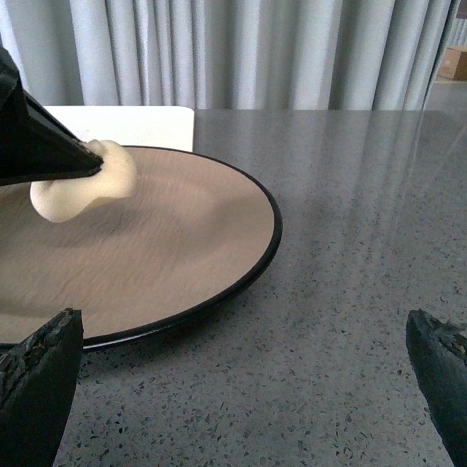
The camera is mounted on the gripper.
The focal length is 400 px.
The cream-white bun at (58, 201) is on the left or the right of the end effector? left
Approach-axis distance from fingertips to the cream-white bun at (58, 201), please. about 5.2 in
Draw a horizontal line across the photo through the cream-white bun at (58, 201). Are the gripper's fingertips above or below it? below
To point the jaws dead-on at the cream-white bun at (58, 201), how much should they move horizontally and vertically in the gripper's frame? left by 3.7 in / down by 1.2 in
